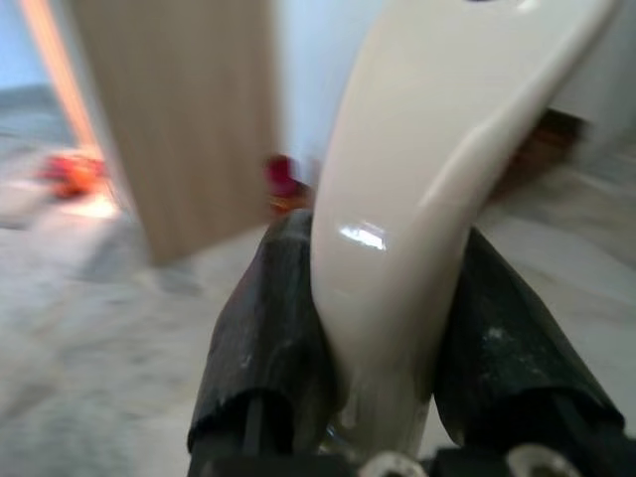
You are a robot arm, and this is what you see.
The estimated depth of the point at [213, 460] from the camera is 8.0 cm.
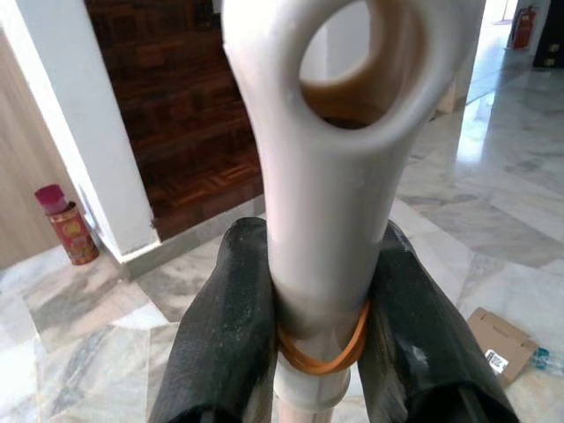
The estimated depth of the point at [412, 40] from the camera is 6.0 cm.
